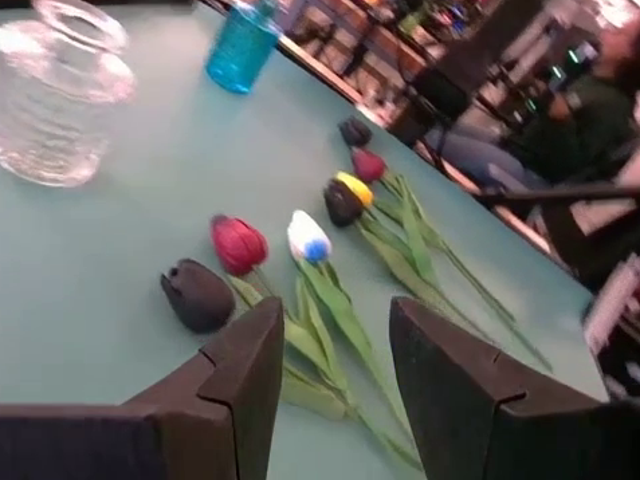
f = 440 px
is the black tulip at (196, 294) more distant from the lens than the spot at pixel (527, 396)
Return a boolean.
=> True
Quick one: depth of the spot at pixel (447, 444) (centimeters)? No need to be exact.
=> From the lens, the spot at pixel (447, 444) is about 8 cm away.
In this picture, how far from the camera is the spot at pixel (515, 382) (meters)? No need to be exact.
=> Measured from the camera, the spot at pixel (515, 382) is 0.07 m away.
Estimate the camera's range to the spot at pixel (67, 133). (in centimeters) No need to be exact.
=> In camera coordinates, the spot at pixel (67, 133) has a depth of 24 cm.
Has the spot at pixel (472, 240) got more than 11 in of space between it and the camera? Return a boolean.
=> True
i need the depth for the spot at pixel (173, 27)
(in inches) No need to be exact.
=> The camera is separated from the spot at pixel (173, 27) by 21 in.
